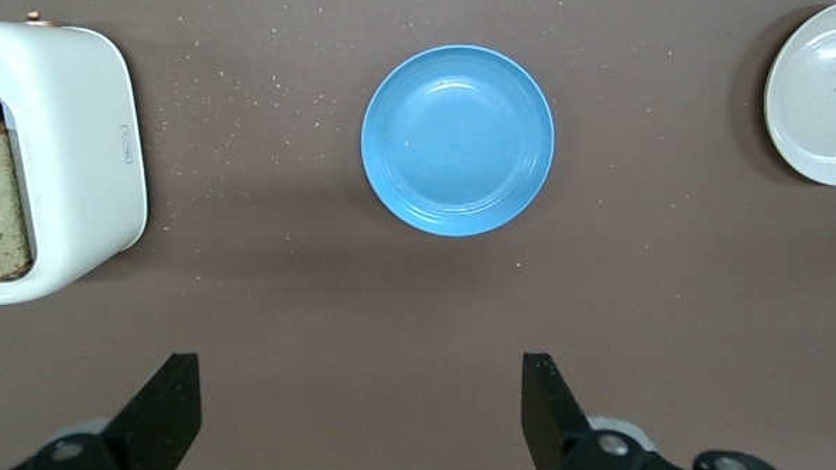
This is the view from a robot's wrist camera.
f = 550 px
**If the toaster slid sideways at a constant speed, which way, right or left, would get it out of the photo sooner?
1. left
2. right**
1. left

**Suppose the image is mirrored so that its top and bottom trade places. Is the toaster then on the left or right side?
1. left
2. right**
1. left

